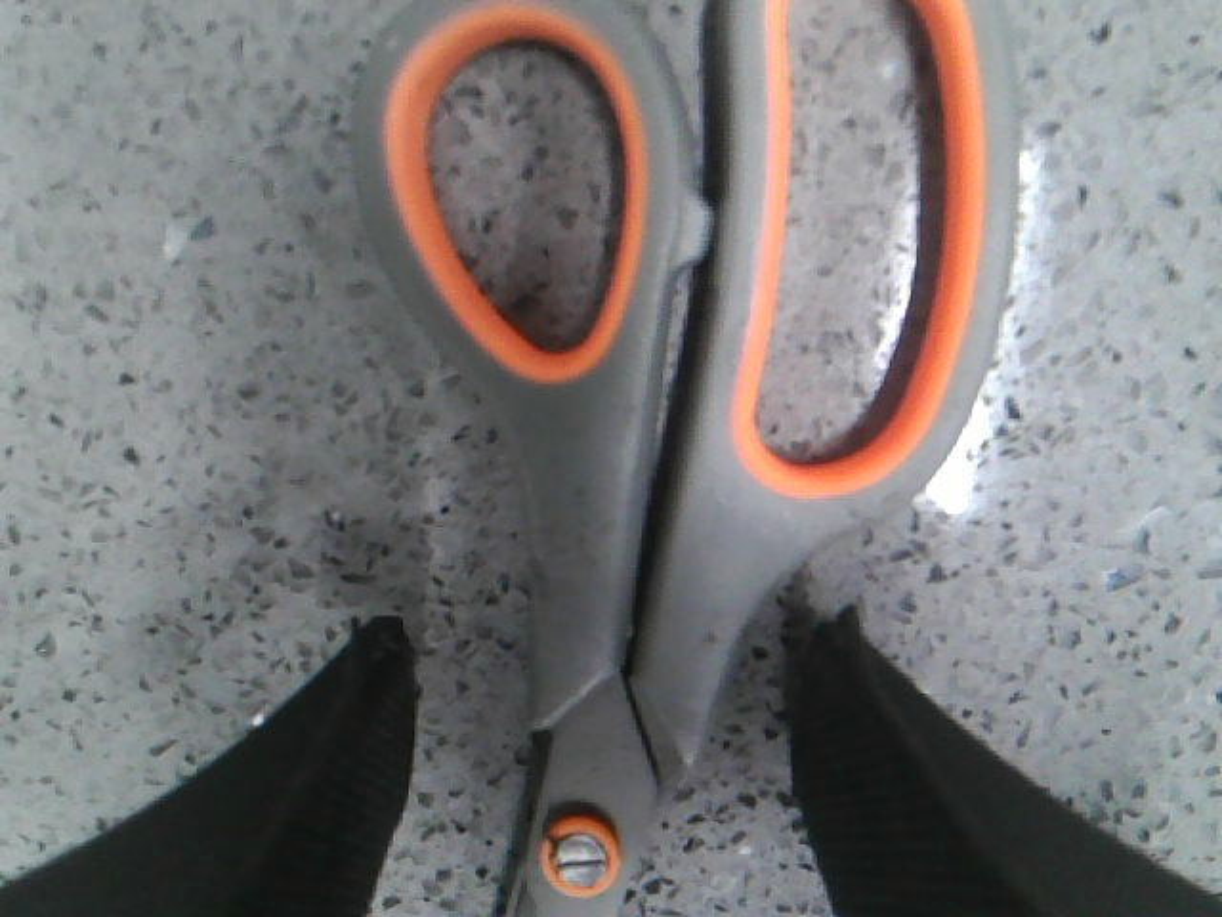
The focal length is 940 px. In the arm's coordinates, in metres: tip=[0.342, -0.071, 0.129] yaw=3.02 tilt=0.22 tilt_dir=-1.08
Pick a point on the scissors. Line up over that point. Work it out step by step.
Scissors: at (663, 533)
Spot straight below the gripper: (612, 676)
Error right in the image ≈ 0.006 m
Error up in the image ≈ 0.019 m
Image right, in the arm's axes = (cos(yaw), sin(yaw)) = (cos(3.02), sin(3.02)) = (-0.993, 0.121)
Image up, in the arm's axes = (-sin(yaw), cos(yaw)) = (-0.121, -0.993)
Move = error right · image right + error up · image up = 0.006 · (-0.993, 0.121) + 0.019 · (-0.121, -0.993) = (-0.008, -0.018) m
Target = tip + move = (0.342, -0.071) + (-0.008, -0.018) = (0.334, -0.089) m
Distance to move = √((-0.008)² + (-0.018)²) = 0.01970 m
Lined up before moving (within 0.02 m)? 0.01970 < 0.02, so yes
